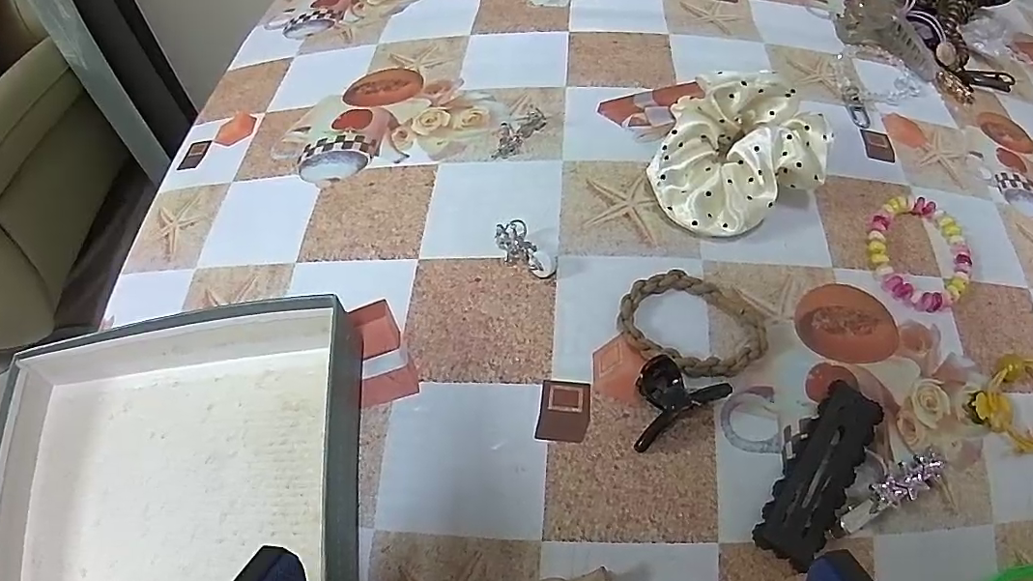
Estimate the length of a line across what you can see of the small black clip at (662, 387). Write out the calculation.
Physical size ≈ 2.4 cm
Endpoints: (646, 363), (680, 414)
Size in pixels = √((680 − 646)² + (414 − 363)²) = 61 px
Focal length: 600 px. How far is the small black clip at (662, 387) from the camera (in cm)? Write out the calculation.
Distance = focal length × physical size ÷ size in pixels = 600 × 2.4 ÷ 61 = 23.6 cm
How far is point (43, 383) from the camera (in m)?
0.248
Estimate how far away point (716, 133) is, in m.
0.268
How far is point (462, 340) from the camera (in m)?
0.257
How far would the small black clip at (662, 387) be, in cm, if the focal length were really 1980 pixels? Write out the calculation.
Distance = focal length × physical size ÷ size in pixels = 1980 × 2.4 ÷ 61 = 77.9 cm
